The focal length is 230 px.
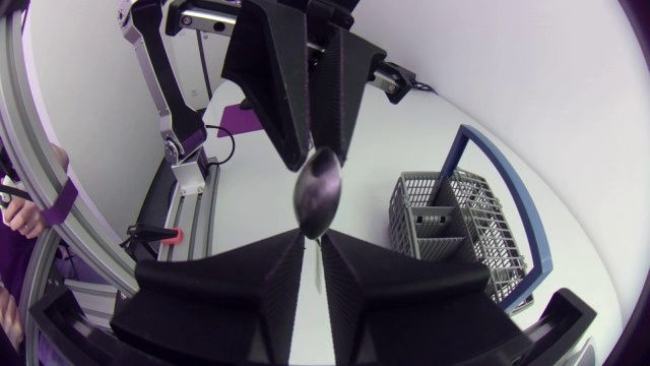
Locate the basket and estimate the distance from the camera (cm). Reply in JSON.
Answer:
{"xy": [458, 229], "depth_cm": 25.3}

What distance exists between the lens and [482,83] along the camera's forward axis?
0.640 meters

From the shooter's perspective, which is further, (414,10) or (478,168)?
(414,10)

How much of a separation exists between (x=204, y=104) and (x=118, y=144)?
162.9 cm

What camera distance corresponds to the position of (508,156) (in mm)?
537

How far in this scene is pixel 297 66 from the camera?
0.263 ft

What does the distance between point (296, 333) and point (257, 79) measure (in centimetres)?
29.5

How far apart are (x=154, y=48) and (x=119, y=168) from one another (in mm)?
1368

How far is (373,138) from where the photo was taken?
60.9 centimetres

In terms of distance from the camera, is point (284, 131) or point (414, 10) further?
point (414, 10)

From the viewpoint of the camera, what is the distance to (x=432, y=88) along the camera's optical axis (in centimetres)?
92.4

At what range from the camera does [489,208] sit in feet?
0.821

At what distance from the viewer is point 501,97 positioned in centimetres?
57.3

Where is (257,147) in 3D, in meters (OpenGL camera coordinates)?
(-0.153, 0.062, -0.594)

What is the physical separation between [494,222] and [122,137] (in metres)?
1.882

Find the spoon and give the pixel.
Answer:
(317,193)

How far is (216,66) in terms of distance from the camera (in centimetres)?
238.5

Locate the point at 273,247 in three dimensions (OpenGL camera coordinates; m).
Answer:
(-0.013, -0.023, -0.067)

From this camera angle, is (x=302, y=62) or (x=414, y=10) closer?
(x=302, y=62)
